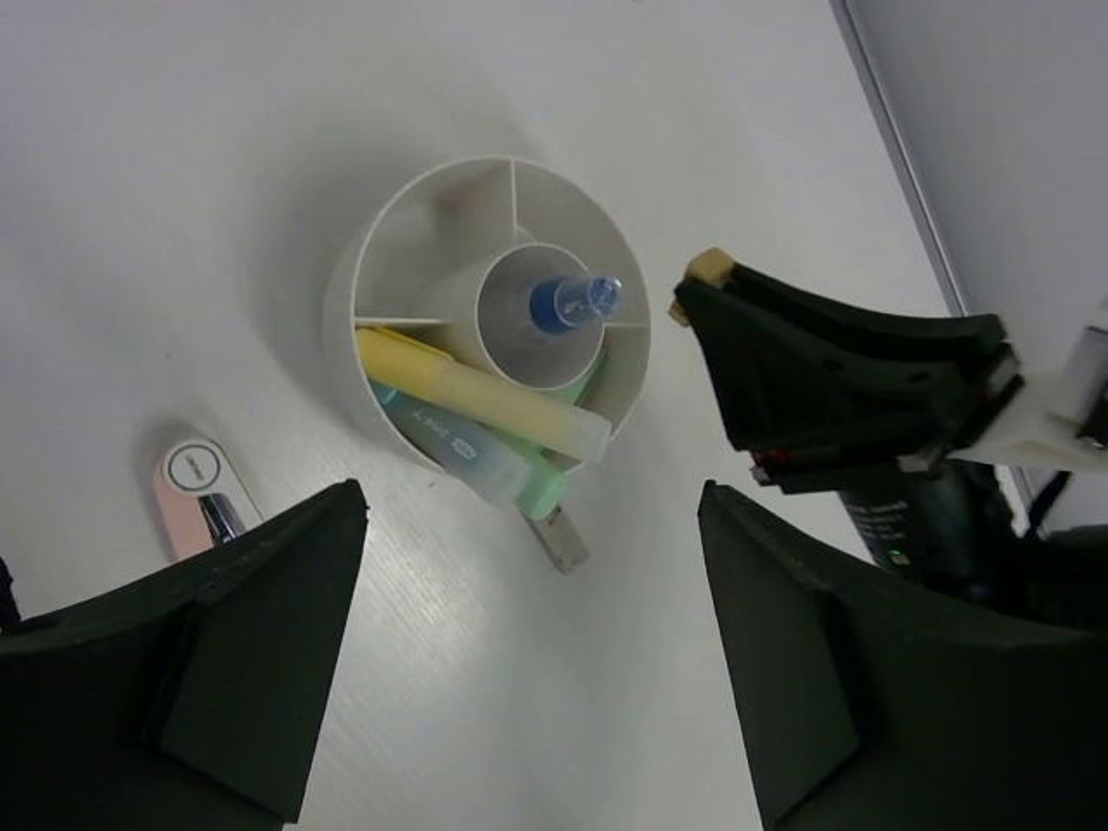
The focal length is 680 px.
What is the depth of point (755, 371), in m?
0.286
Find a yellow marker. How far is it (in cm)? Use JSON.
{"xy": [399, 362], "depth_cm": 27.6}
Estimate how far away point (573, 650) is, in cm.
42.9
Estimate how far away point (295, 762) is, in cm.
11.2
